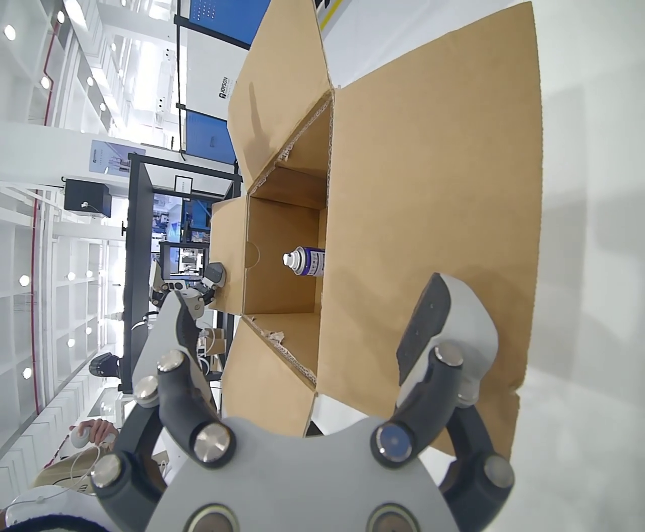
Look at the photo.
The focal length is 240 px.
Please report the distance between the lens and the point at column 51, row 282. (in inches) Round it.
149 inches
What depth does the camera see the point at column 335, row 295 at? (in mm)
178 millimeters
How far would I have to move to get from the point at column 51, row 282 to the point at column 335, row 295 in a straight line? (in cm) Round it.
575 centimeters
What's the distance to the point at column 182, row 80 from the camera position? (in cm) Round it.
206 centimeters
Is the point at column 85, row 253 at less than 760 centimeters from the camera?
Yep
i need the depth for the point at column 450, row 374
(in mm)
69 millimeters
